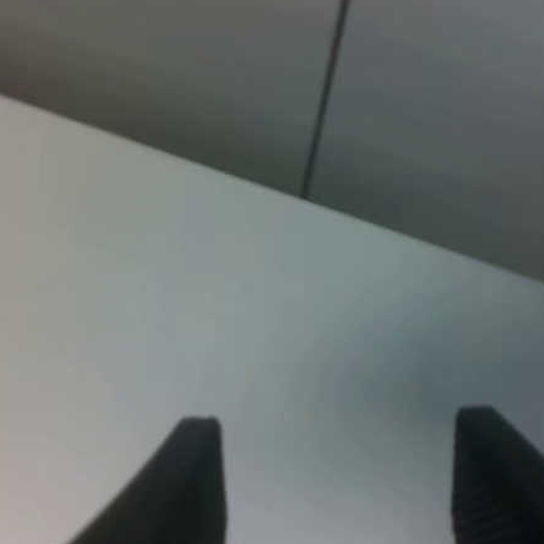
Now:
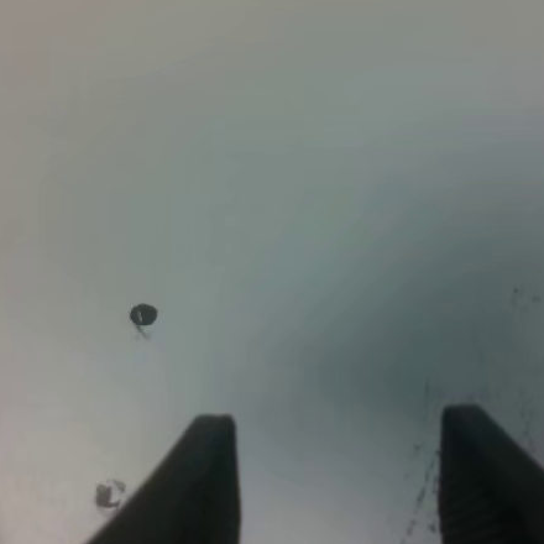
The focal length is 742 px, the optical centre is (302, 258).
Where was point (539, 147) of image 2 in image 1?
hidden
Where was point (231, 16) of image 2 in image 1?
[149, 303]
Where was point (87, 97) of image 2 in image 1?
out of view
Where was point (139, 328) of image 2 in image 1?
out of view
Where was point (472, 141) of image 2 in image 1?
[409, 464]
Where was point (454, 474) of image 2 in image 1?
on the gripper
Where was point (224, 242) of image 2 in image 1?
out of view
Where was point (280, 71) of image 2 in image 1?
[197, 369]
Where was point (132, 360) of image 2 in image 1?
out of view
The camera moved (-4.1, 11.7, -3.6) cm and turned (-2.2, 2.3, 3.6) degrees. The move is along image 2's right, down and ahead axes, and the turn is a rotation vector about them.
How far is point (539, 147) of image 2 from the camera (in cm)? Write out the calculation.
In image 1: hidden, so can't triangulate
Depth ≈ 32.9 cm
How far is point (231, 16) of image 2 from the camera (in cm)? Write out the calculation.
In image 1: (149, 303)
Lens distortion: small
Corrected for the turn = (149, 303) rotated by (2.2, -2.3, -3.6) degrees = (120, 285)
Disparity in y = 285 - 16 = 269 px
Pixels from centre = 285 - 258 = 27 px
Depth = (focal length × move down - pixels from centre × move ahead) / disparity = (742 × 11.7 - 27 × (-3.6)) / 269 = (8681.4 - (-97.2)) / 269 = 8778.6 / 269 = 32.6 cm
